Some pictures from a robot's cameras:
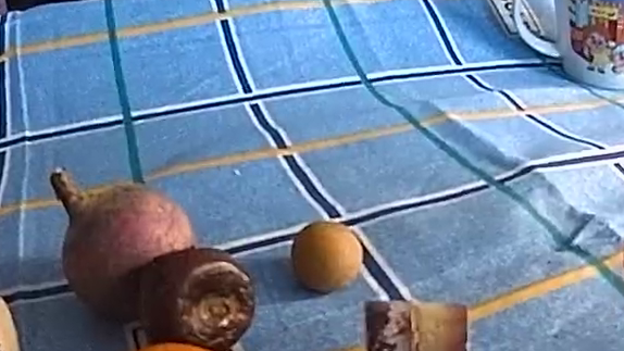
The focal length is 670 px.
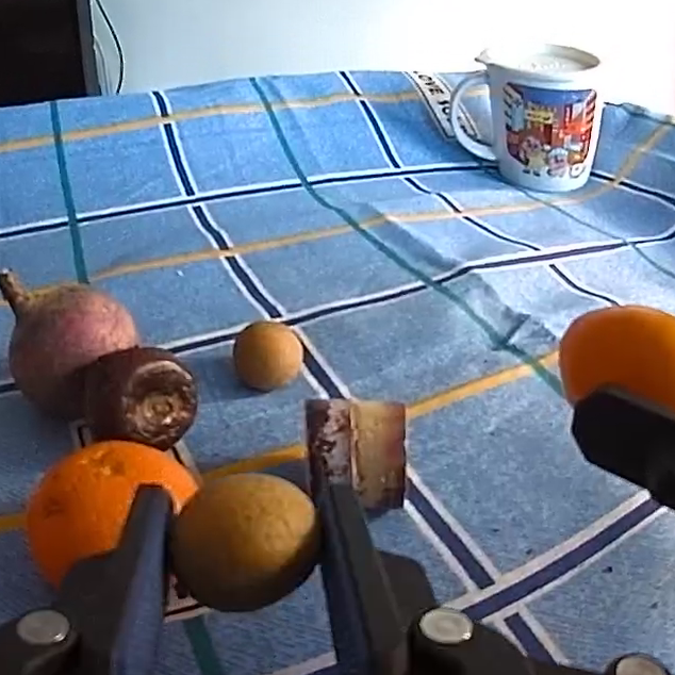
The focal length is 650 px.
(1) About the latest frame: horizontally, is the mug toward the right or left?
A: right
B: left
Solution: A
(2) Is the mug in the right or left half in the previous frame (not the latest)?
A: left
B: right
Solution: B
